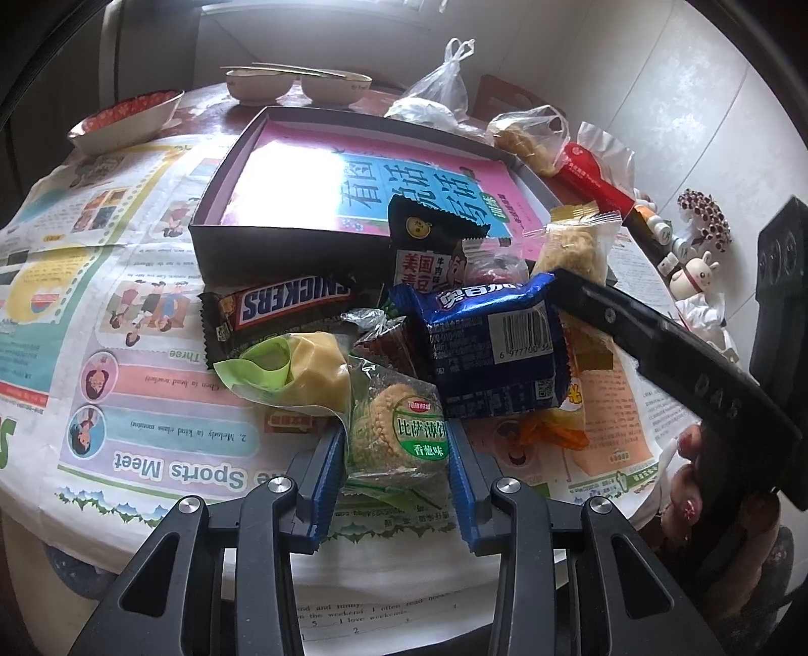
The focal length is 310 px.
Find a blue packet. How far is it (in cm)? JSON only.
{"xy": [495, 342], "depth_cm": 11.6}
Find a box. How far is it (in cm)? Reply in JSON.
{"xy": [296, 201], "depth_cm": 19.2}
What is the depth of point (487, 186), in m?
0.294
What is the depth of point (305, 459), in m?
0.088
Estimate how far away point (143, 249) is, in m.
0.146
